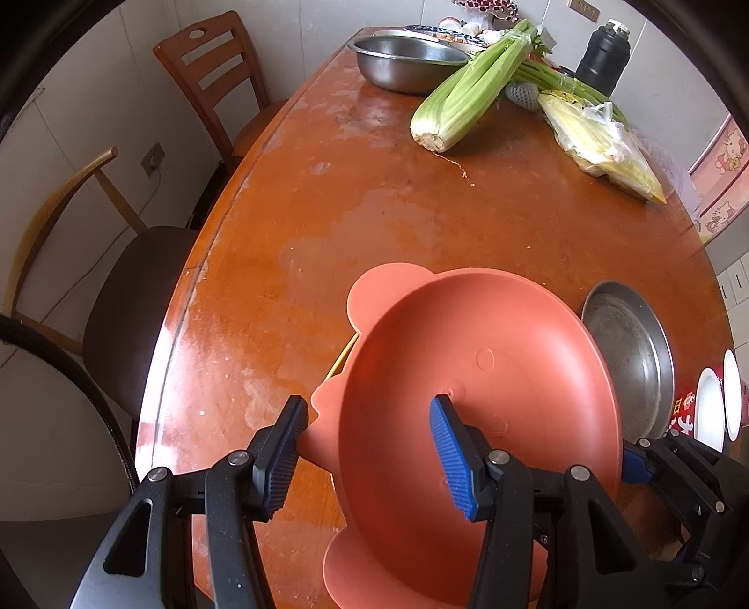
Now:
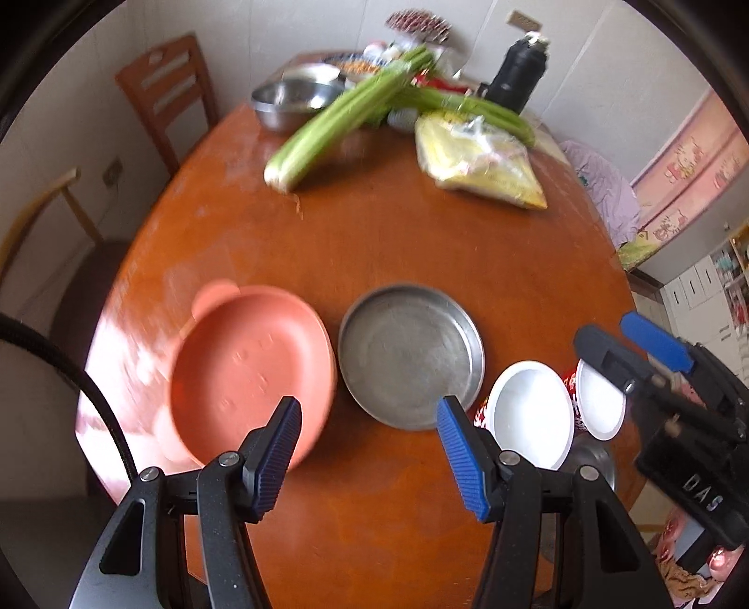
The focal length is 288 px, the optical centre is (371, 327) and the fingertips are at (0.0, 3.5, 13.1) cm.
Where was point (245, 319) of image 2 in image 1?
[465, 309]
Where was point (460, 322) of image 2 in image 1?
[648, 326]
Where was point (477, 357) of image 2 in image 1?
[666, 366]
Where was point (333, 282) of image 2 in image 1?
[536, 274]
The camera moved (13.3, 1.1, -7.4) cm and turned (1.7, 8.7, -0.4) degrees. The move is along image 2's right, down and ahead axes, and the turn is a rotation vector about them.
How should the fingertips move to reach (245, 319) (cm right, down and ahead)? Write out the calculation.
Match in image 1: (465, 309)
Lens distortion: small
With the camera's turn undone = (465, 309) rotated by (-1.7, -8.7, 0.4) degrees = (419, 319)
Shift in x = 419 - 245 = 174 px
Pixels from centre = 419 - 371 = 48 px
Depth = (focal length * move right - pixels from centre * move ahead) / shift = (288 * 13.3 - 48 * (-7.4)) / 174 = (3830.4 - (-355.2)) / 174 = 4185.6 / 174 = 24.1 cm
Right of the camera: about -11.2 cm
Down from the camera: about -0.7 cm
Offset = (right, down, depth) - fingertips = (-11.2, -0.7, 24.1) - (0.0, 3.5, 13.1) = (-11.2, -4.2, 11.0) cm
Between the fingers? no
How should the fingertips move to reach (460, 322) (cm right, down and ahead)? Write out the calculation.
Match in image 1: (648, 326)
Lens distortion: too large to triangulate
Depth: about 27.8 cm
Right of the camera: about 8.9 cm
Down from the camera: about -0.5 cm
Offset = (right, down, depth) - fingertips = (8.9, -0.5, 27.8) - (0.0, 3.5, 13.1) = (8.9, -4.0, 14.7) cm
Between the fingers? no
